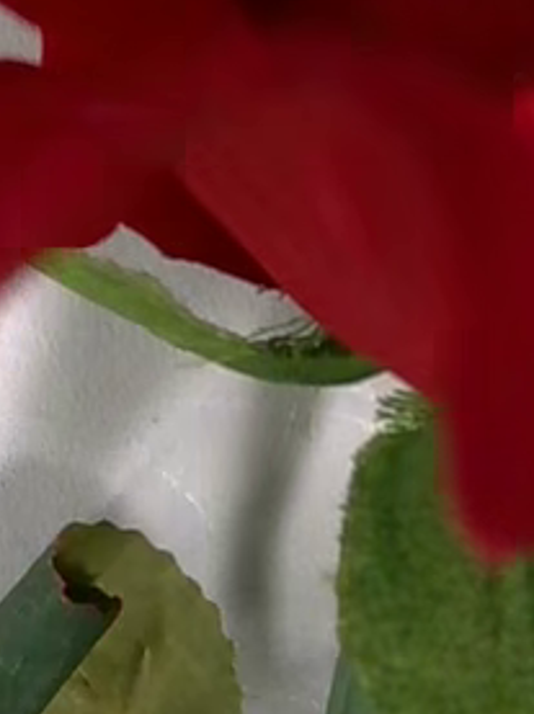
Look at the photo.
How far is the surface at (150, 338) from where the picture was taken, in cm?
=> Around 8.8 centimetres.
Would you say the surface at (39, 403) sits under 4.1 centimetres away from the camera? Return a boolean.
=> False
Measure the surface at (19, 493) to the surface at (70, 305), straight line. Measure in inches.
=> It's about 0.7 inches.
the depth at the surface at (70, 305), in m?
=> 0.087 metres from the camera.
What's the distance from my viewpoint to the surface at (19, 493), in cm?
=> It's roughly 9.2 centimetres from the lens.
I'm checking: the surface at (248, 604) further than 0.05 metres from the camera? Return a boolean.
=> True
